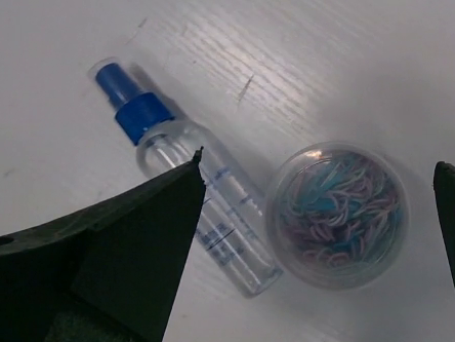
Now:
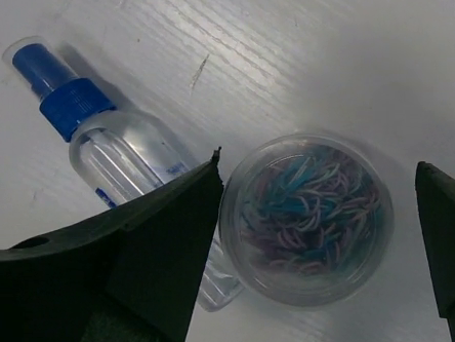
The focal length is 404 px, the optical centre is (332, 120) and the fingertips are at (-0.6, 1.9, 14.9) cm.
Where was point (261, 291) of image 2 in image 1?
[297, 275]
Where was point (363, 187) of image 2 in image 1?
[385, 190]
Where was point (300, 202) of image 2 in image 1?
[331, 201]
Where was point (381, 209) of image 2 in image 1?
[400, 210]
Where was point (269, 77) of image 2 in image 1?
[304, 95]
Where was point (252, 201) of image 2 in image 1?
[289, 201]
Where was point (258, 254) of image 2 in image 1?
[294, 245]
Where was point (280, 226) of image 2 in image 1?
[312, 222]
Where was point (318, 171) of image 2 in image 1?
[347, 175]
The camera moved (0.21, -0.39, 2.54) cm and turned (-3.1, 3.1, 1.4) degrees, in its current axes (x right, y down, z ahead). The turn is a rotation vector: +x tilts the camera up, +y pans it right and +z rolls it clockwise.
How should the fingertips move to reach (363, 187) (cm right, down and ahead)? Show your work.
In image 1: (385, 190)
Lens distortion: small
With the camera's turn undone = (385, 190) rotated by (3.1, -3.1, -1.4) degrees = (364, 166)
Shift in y = 166 - 187 = -21 px
Pixels from centre = 166 - 120 = 46 px
Depth = (focal length · move down - pixels from centre · move ahead) / shift = (404 · (-0.39) - 46 · 2.54) / (-21) = (-157.56 - 116.84) / (-21) = -274.4 / (-21) = 13.1 cm
Right of the camera = (x - centre x) · depth / focal length = (363 - 332) · 13.1 / 404 = 1.0 cm
Down from the camera = (y - centre y) · depth / focal length = (187 - 120) · 13.1 / 404 = 2.2 cm
Offset = (right, down, depth) - fingertips = (1.0, 2.2, 13.1) - (-0.6, 1.9, 14.9) = (1.6, 0.3, -1.8) cm
Between the fingers? maybe
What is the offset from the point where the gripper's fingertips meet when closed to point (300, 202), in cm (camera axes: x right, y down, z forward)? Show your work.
In image 1: (331, 201)
Lens distortion: small
With the camera's turn undone = (331, 201) rotated by (3.1, -3.1, -1.4) degrees = (311, 179)
Shift in y = 179 - 202 = -23 px
Pixels from centre = 179 - 120 = 59 px
Depth = (focal length · move down - pixels from centre · move ahead) / shift = (404 · (-0.39) - 59 · 2.54) / (-23) = (-157.56 - 149.86) / (-23) = -307.42 / (-23) = 13.4 cm
Right of the camera = (x - centre x) · depth / focal length = (300 - 332) · 13.4 / 404 = -1.1 cm
Down from the camera = (y - centre y) · depth / focal length = (202 - 120) · 13.4 / 404 = 2.7 cm
Offset = (right, down, depth) - fingertips = (-1.1, 2.7, 13.4) - (-0.6, 1.9, 14.9) = (-0.5, 0.8, -1.5) cm
Between the fingers? yes
